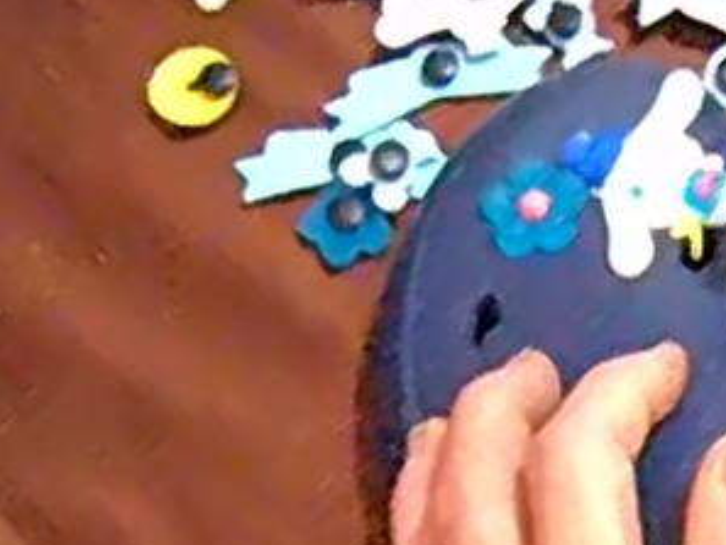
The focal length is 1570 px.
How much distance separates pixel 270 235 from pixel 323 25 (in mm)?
66

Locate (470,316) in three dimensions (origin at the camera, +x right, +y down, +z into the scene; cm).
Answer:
(2.6, 1.1, 37.7)

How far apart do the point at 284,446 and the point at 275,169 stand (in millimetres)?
80

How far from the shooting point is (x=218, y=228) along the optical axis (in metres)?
0.45

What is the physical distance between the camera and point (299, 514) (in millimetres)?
420

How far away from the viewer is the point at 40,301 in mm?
455

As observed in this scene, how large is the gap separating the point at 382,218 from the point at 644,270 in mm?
100

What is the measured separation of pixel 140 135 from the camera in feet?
1.54

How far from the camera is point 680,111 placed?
0.38m

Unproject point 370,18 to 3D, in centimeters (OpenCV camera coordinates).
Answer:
(0.2, -7.4, 46.2)

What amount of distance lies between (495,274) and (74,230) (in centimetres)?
14.2

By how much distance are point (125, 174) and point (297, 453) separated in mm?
99

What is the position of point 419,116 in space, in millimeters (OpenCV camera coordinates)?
(16, -45, 452)

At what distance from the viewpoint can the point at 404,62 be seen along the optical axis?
1.499 ft

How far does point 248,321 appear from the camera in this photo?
44.2 centimetres

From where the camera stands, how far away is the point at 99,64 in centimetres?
48.5

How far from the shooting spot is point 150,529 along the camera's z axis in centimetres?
42.6

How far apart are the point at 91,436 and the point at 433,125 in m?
0.13
